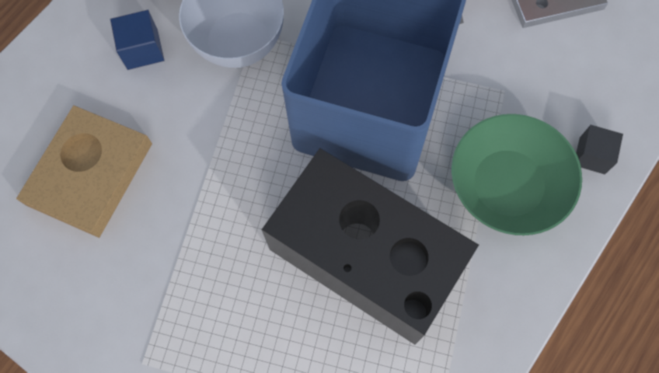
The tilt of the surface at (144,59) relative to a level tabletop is 90°.
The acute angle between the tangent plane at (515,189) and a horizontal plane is 0°.
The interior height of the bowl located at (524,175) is 0.03 m.
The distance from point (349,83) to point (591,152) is 0.23 m.
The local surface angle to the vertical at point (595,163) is 0°.
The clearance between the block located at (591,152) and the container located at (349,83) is 0.14 m.
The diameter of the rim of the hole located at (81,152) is 0.04 m.
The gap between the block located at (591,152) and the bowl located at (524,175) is 0.01 m.
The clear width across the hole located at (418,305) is 0.02 m.
